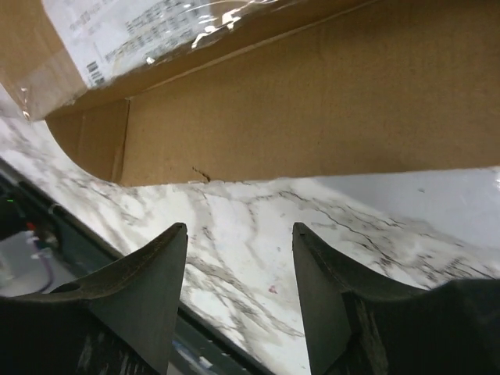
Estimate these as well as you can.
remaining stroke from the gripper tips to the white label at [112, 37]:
2.8 centimeters
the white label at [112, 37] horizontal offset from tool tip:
left 4.3 centimeters
